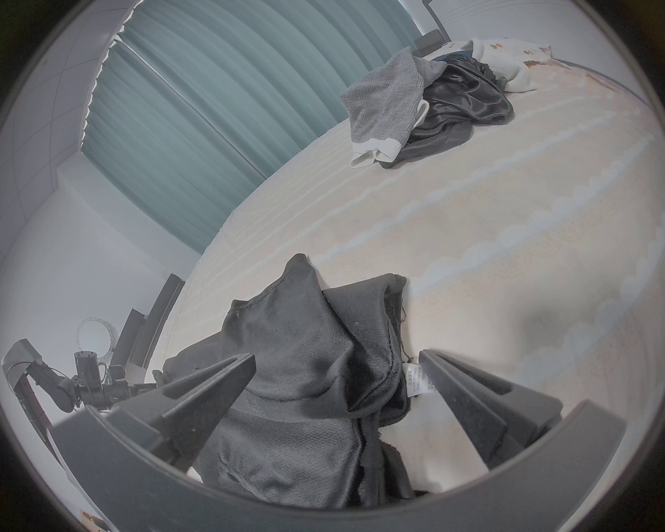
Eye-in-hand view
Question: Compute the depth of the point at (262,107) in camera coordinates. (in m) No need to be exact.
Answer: Close to 1.05 meters.

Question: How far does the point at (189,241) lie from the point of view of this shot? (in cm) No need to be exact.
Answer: Estimated at 208 centimeters.

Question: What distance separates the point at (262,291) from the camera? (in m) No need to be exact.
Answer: Around 0.23 meters.

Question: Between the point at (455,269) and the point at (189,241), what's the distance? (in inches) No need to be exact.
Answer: roughly 113 inches

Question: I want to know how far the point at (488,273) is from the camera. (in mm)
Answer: About 90 millimeters from the camera.

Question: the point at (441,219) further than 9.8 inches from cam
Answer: Nope.

